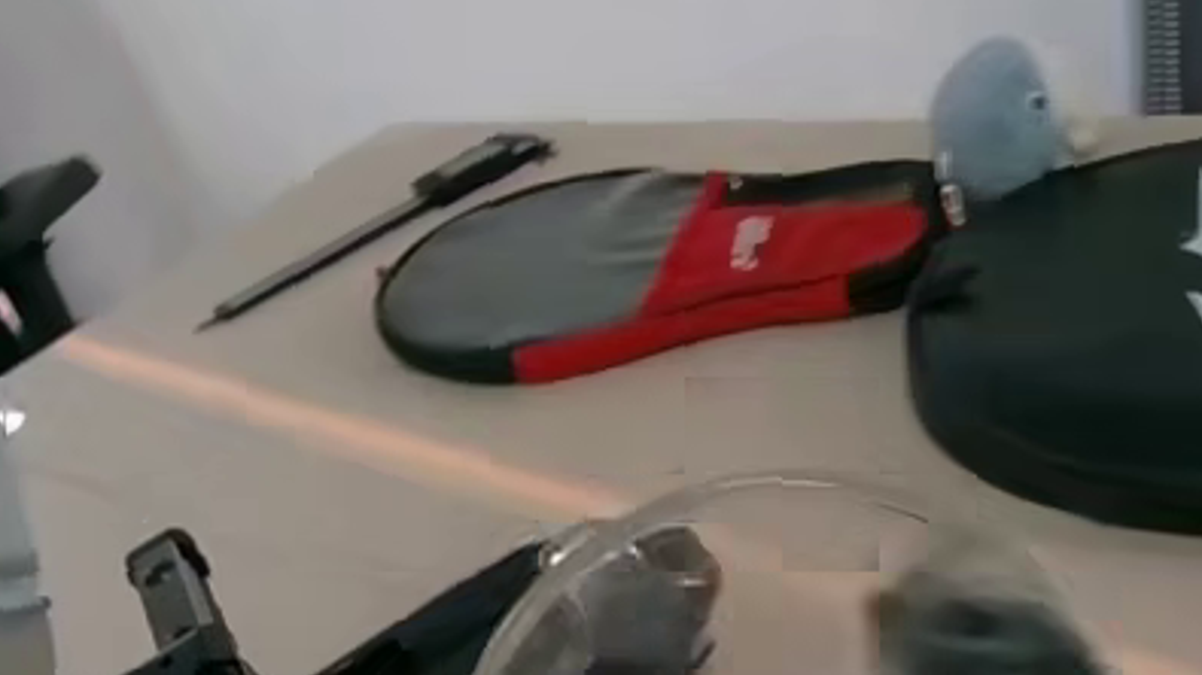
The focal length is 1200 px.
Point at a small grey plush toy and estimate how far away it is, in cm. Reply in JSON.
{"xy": [1005, 126], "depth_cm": 48.4}
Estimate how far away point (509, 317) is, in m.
0.534
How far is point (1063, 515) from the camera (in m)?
0.372
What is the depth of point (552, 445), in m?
0.475
